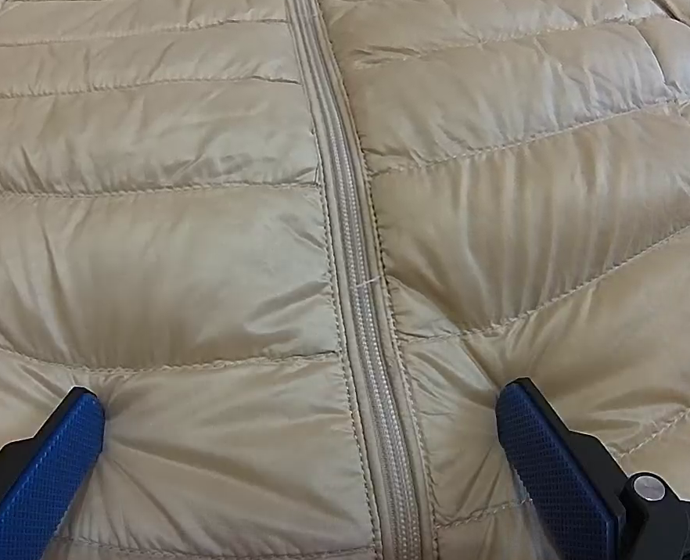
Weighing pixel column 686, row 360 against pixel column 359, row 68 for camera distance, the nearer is pixel column 686, row 360.
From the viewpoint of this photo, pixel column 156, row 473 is 9.4 cm away.
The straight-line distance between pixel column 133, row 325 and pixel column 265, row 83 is 9.0 cm.
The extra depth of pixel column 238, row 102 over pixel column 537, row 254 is 2.6 cm.
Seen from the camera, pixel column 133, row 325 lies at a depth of 10.2 cm.
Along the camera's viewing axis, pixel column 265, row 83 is 14.6 cm out.
